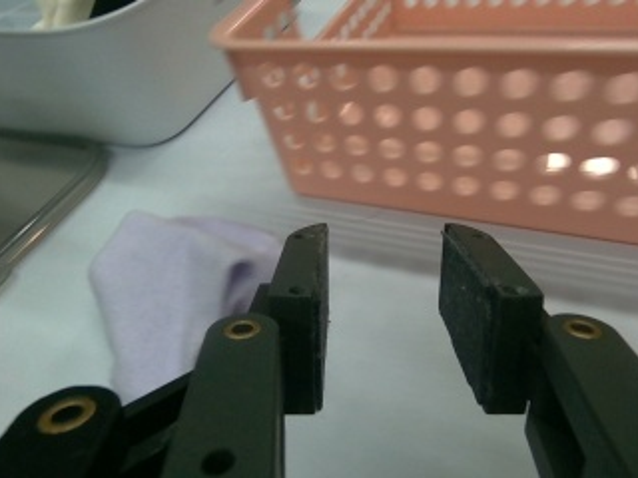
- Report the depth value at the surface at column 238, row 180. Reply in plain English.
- Around 24.2 centimetres.
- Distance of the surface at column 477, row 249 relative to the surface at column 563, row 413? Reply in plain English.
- Roughly 3.4 centimetres in a straight line.
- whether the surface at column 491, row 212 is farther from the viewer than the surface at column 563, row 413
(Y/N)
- Y
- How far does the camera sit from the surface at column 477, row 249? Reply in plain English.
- Roughly 8.7 centimetres.
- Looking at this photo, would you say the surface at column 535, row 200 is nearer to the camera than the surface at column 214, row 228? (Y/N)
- Y
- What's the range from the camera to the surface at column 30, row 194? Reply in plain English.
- 26.9 centimetres, roughly.
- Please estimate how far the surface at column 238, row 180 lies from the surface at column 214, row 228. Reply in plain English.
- Approximately 5.2 centimetres.
